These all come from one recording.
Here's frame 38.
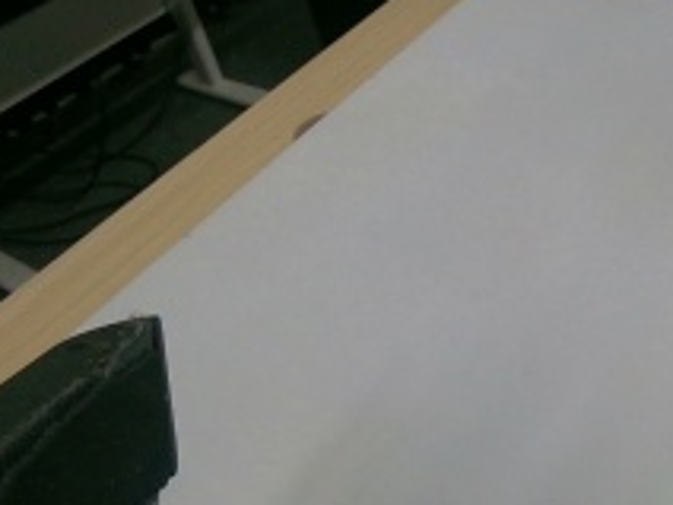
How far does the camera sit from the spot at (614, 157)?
~16.8 inches
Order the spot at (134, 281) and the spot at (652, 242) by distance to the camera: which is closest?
The spot at (652, 242)
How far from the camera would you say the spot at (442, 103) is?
~20.2 inches
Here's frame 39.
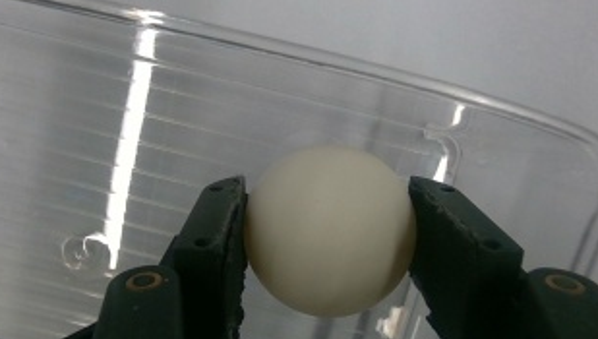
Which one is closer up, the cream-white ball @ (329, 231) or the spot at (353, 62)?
The cream-white ball @ (329, 231)
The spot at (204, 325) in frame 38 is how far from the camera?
~16.1 inches
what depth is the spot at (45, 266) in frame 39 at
~6.5 inches
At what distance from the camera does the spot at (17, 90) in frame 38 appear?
~71.1 inches
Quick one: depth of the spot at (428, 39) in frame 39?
~6.0 inches
